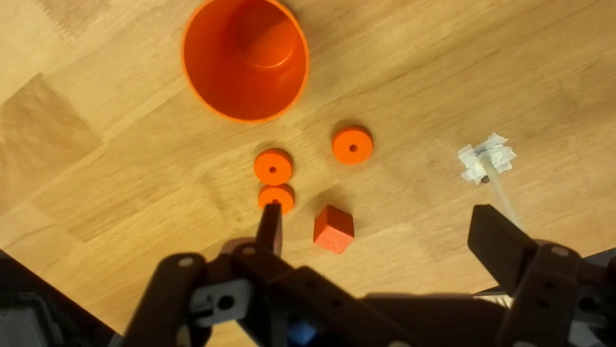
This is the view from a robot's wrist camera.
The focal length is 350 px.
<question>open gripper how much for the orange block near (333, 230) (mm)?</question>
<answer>43 mm</answer>
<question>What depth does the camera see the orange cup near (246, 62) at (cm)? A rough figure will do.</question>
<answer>29 cm</answer>
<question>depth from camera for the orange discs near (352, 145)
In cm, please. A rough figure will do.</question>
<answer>32 cm</answer>
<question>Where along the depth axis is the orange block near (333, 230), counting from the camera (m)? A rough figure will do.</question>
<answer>0.34 m</answer>
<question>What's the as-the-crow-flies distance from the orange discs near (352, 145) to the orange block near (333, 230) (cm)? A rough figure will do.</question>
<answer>8 cm</answer>
